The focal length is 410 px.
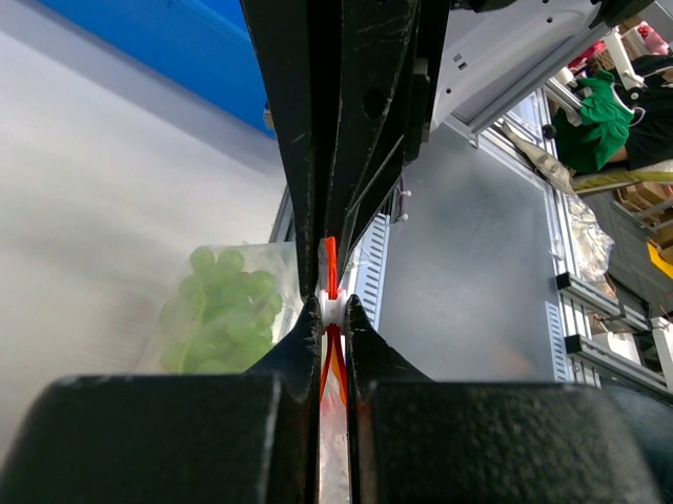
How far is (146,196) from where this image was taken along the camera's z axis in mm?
405

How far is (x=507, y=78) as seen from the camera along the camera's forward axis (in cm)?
72.3

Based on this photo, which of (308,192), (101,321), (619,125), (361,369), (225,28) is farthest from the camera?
(619,125)

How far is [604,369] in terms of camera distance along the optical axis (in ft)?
2.293

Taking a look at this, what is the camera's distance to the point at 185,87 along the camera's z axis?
0.484 meters

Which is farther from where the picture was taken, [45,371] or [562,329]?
[562,329]

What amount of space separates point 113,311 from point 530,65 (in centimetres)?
72.8

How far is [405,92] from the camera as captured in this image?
0.162 meters

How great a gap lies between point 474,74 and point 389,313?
283 millimetres

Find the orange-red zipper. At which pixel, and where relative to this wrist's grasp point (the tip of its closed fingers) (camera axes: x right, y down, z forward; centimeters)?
(330, 260), offset (-0.2, -1.6, 0.5)

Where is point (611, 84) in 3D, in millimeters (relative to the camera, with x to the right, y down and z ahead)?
(799, -504, 1197)

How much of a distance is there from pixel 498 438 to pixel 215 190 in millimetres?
452

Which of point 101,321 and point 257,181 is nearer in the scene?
point 101,321

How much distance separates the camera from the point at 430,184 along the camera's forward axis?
664 mm

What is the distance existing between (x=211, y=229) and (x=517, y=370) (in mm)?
466

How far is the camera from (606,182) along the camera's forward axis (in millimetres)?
1579

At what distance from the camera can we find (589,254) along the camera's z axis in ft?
3.491

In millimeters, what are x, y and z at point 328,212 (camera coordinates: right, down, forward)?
(-4, -16, 159)
